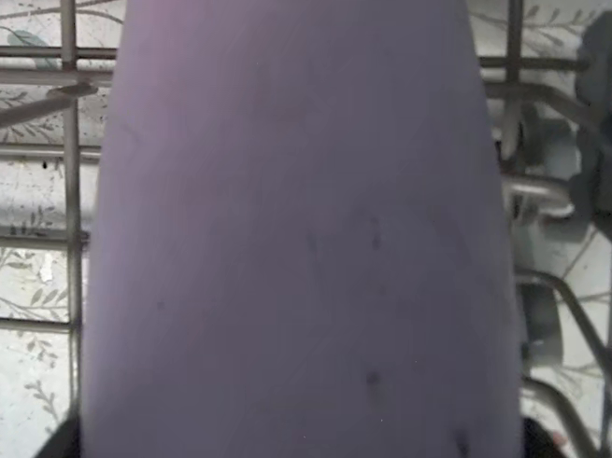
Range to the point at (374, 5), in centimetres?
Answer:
Roughly 9.1 centimetres.
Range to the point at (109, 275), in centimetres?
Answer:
Roughly 8.7 centimetres.
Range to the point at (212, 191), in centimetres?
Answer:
Roughly 8.3 centimetres.
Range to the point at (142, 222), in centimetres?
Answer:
Roughly 8.6 centimetres.
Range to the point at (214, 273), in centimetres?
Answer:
Roughly 8.0 centimetres.
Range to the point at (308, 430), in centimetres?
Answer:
Roughly 7.6 centimetres.
